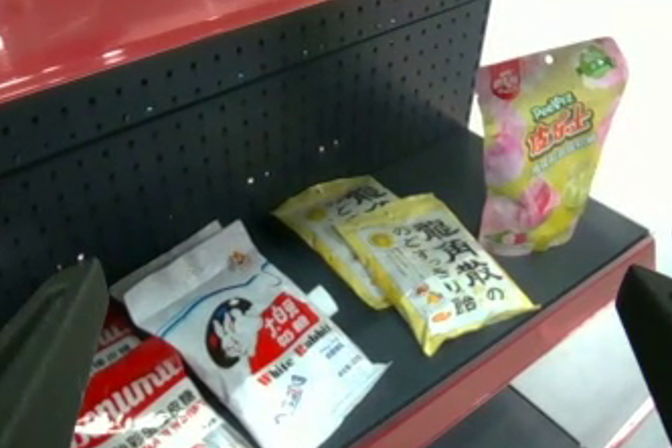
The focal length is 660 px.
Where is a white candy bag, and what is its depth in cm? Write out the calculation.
Pixel: (270, 353)
Endpoints: (175, 260), (339, 425)
Span in pixels = √((339 - 175)² + (425 - 260)²) = 233 px
True span ≈ 20.9 cm
Distance = focal length × true span / span in pixels = 660 × 20.9 / 233 = 59.2 cm
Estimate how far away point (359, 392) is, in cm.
57.1
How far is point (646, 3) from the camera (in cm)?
256.6
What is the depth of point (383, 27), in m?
0.708
